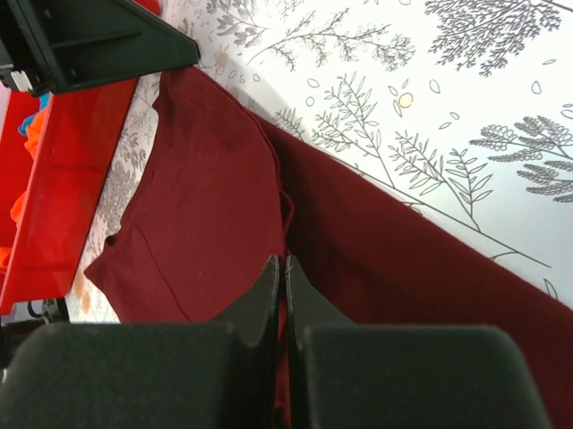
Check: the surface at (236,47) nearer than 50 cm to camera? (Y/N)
Y

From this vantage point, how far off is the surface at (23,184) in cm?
Around 60.8 cm

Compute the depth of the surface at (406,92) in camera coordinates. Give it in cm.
Around 16.9 cm

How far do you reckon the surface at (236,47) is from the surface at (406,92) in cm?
Around 15.5 cm

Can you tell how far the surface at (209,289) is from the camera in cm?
Around 24.7 cm

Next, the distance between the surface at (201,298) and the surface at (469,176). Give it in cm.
Around 19.0 cm

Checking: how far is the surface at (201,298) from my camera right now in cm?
Around 25.3 cm

